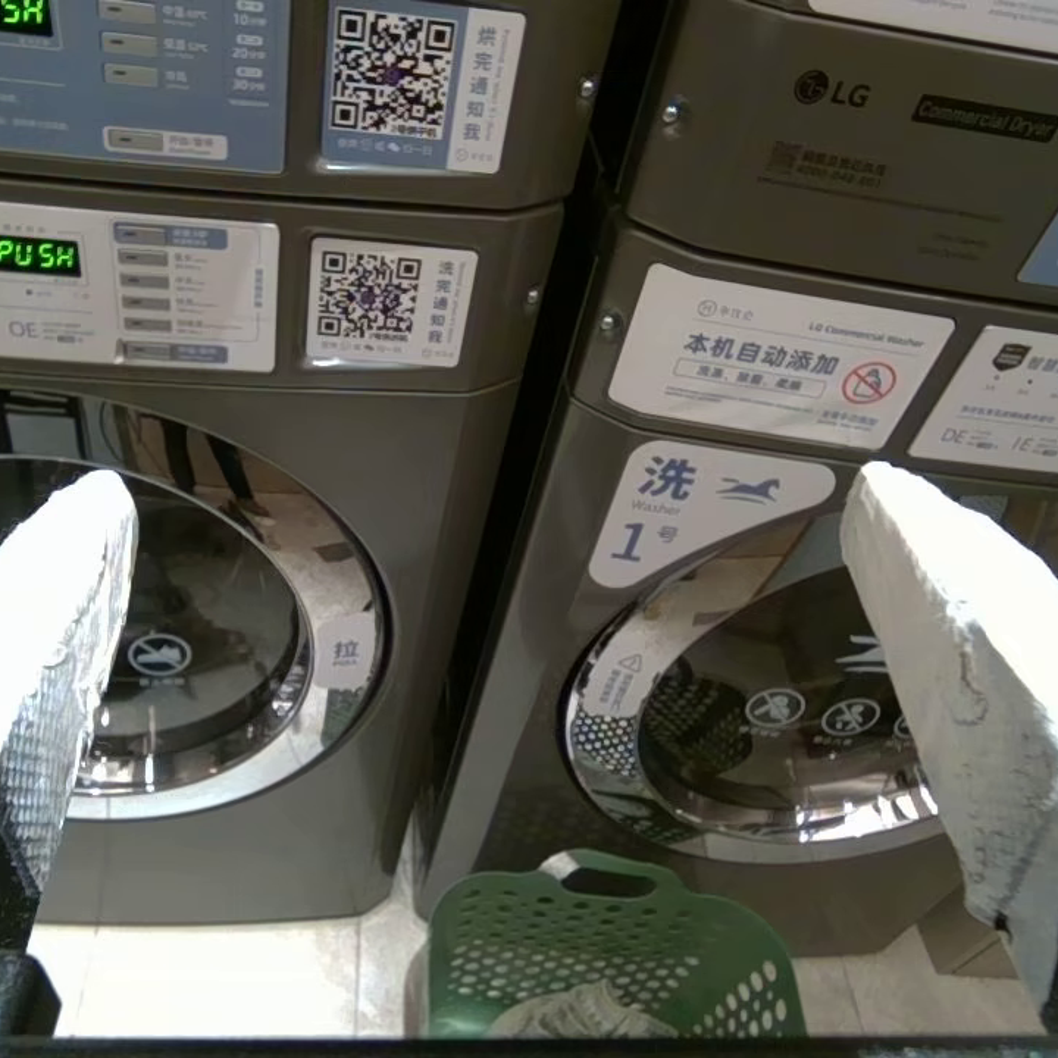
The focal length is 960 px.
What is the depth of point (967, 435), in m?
0.652
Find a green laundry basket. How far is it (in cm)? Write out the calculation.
Position in the image: (609, 942)
Endpoints: (425, 943), (783, 943)
Apparent span = 783 - 425 = 358 px
Physical span: about 38.5 cm
Distance from the camera = focal length * physical span / apparent span = 960 * 38.5 / 358 = 103.2 cm
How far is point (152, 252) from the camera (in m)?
0.566
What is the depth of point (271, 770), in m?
0.979
